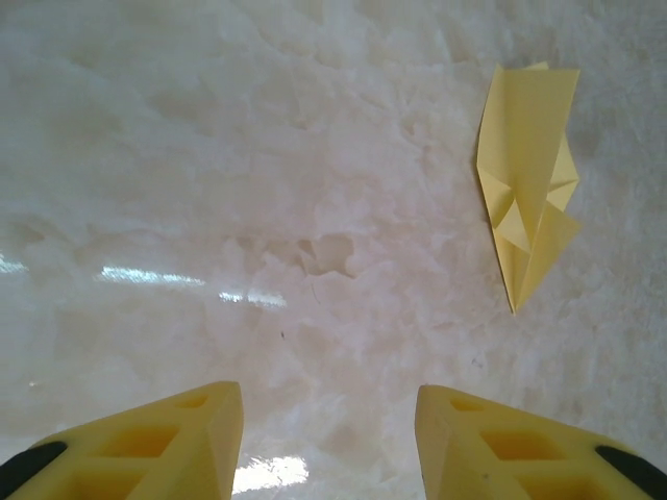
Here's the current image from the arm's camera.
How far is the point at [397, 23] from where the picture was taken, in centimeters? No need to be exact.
approx. 28 centimeters
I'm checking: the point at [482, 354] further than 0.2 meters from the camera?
yes
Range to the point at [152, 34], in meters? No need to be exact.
approx. 0.20 meters
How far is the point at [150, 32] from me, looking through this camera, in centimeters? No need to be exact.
approx. 20 centimeters
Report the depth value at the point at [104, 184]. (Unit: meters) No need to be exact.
approx. 0.19 meters
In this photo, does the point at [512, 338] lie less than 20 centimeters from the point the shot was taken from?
no
